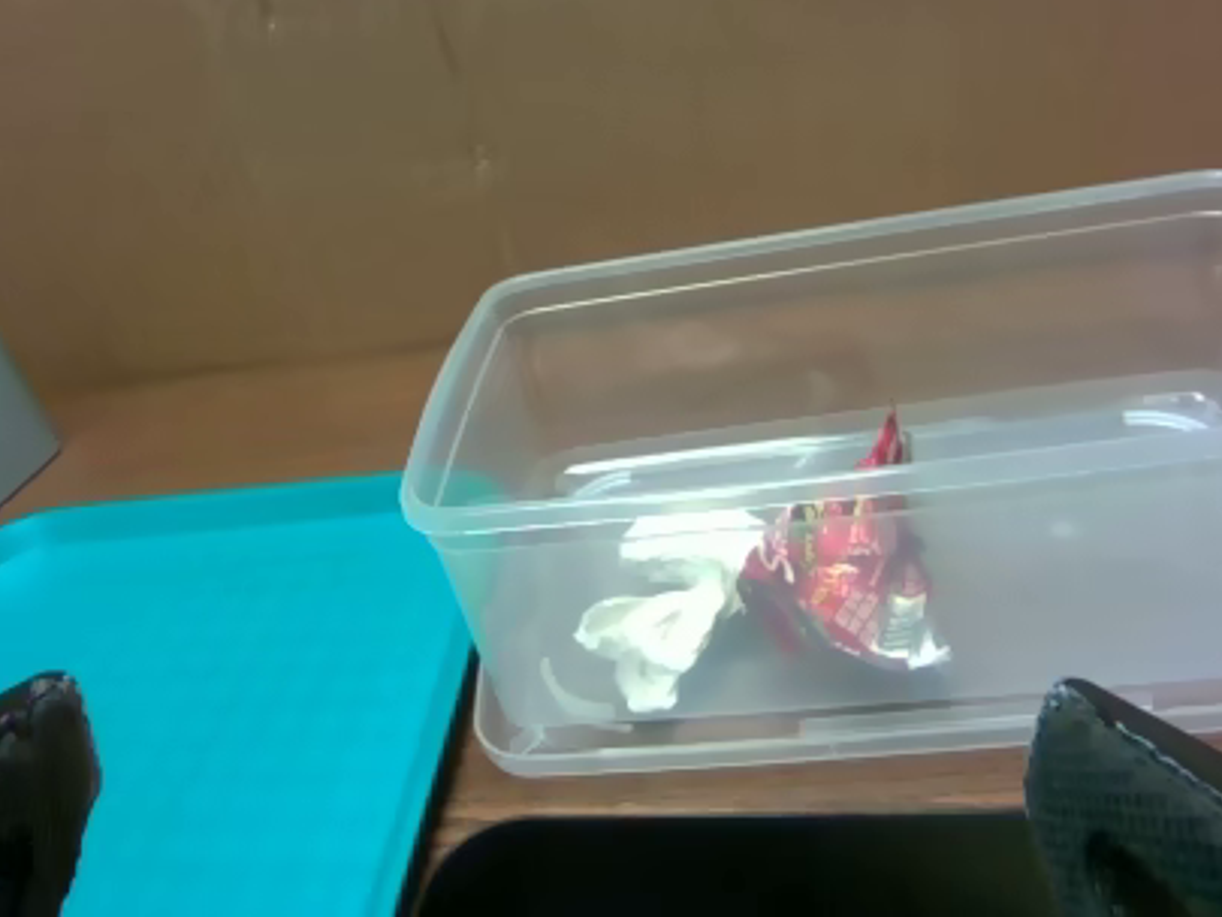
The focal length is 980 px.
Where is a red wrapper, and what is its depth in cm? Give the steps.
Pixel: (837, 574)
Edges: (757, 612), (921, 569)
Apparent size = √((921 - 757)² + (612 - 569)²) = 170 px
Real size ≈ 4.8 cm
Distance from the camera = focal length · real size / apparent size = 980 · 4.8 / 170 = 27.7 cm
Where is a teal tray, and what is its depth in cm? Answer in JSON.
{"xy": [245, 613], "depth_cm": 43.1}
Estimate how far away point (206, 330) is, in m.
0.69
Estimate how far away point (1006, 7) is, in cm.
52.0
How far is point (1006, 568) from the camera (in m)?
0.27
